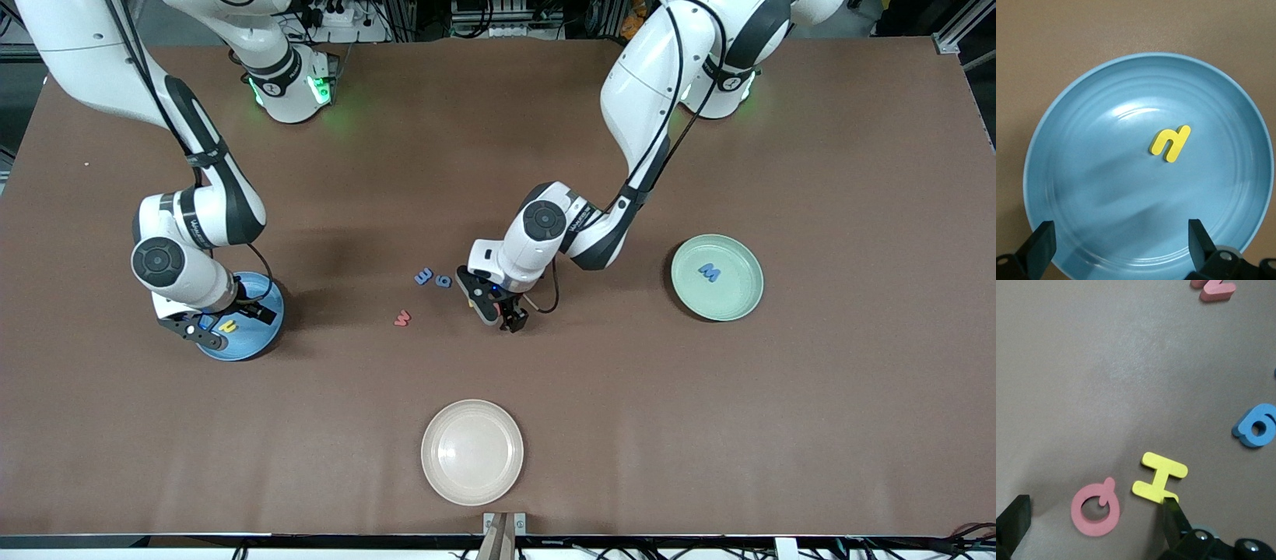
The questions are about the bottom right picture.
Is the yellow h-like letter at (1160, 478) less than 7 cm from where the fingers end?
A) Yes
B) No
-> A)
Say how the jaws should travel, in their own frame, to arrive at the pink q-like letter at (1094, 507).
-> left: 0.1 cm, up: 0.5 cm, back: 1.1 cm
